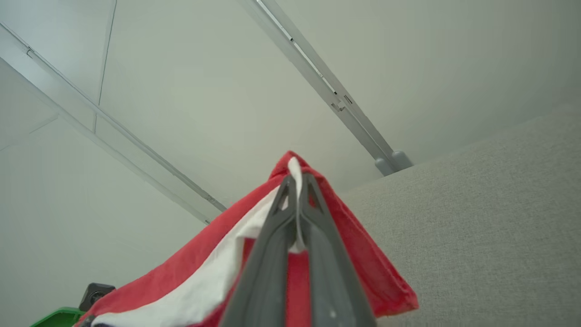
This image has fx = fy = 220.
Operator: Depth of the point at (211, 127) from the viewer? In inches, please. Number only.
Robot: 38.5
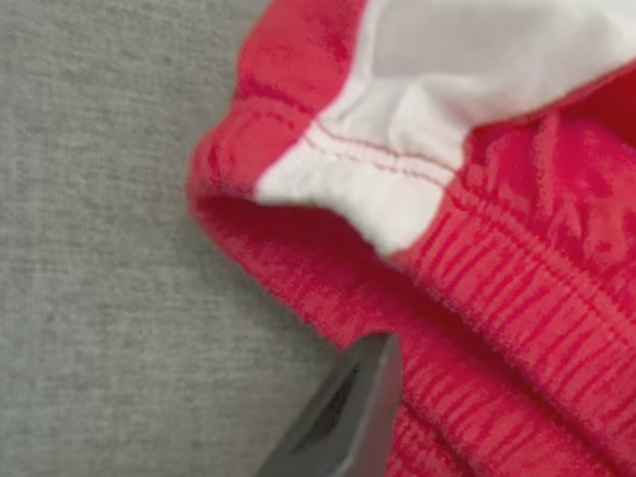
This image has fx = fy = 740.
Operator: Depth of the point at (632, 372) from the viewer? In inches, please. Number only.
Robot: 3.7
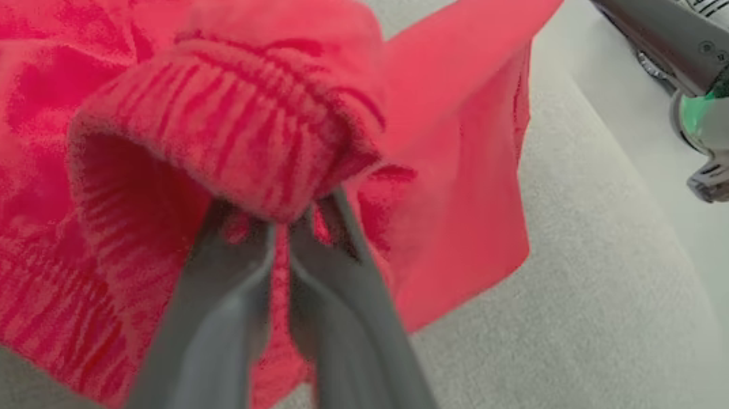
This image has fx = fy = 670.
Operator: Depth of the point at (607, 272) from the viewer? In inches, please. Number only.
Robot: 18.2
